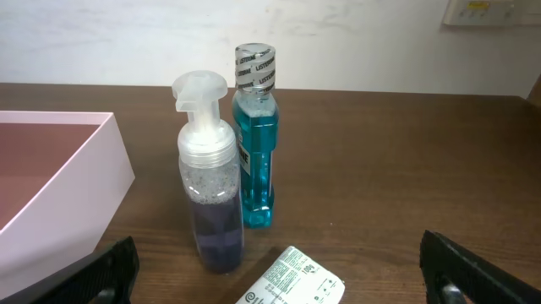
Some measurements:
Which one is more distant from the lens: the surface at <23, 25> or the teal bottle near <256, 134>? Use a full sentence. Between the surface at <23, 25> and the teal bottle near <256, 134>, the one lying at greater depth is the surface at <23, 25>.
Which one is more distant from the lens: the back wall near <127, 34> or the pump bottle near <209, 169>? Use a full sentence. Between the back wall near <127, 34> and the pump bottle near <209, 169>, the one lying at greater depth is the back wall.
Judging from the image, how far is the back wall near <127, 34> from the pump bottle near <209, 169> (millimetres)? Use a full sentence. The distance separating the back wall near <127, 34> and the pump bottle near <209, 169> is roughly 492mm.
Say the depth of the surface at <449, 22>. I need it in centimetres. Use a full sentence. The surface at <449, 22> appears at a camera distance of 52cm.
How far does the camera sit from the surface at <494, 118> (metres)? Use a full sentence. The surface at <494, 118> lies at roughly 0.51m from the camera.
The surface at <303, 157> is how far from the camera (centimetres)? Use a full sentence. Along the camera's viewing axis, the surface at <303, 157> is 39cm out.
